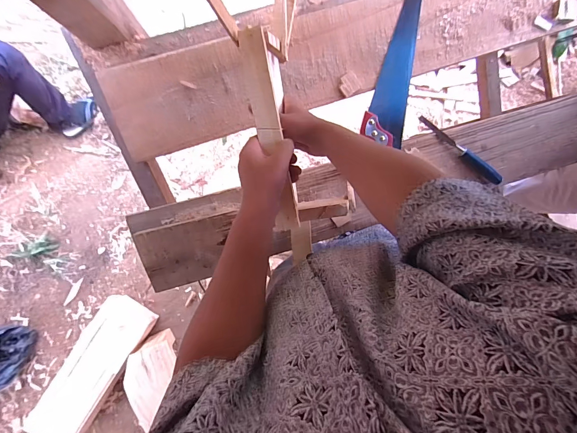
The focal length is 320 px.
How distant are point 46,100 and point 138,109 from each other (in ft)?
3.911

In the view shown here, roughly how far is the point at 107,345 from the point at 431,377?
1.436m

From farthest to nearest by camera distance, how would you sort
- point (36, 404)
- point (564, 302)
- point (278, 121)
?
1. point (36, 404)
2. point (278, 121)
3. point (564, 302)

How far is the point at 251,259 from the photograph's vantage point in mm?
424

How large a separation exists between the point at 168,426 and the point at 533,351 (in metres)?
0.287

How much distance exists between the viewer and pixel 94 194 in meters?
1.594

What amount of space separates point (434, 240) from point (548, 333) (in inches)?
5.38

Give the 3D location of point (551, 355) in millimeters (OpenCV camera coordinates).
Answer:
(129, 68, 145)

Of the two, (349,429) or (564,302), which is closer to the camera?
(564,302)

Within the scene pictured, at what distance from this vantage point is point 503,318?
0.566 feet

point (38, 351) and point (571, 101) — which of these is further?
point (38, 351)

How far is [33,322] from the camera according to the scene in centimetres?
144.4

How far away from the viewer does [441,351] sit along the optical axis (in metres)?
0.195

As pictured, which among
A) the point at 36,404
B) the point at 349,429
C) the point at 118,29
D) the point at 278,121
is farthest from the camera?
the point at 36,404

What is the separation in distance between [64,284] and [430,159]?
1.530 metres

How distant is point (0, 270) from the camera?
4.861ft

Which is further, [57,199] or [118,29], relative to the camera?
[57,199]

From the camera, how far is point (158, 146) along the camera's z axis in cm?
65.2

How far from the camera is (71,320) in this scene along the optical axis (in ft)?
4.763

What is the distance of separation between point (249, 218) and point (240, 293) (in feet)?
0.316

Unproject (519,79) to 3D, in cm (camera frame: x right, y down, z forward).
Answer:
(121.5, -71.8, 157.1)

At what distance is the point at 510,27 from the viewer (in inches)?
26.05

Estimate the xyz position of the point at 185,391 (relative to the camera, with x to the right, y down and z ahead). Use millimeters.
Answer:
(-92, 160, 310)
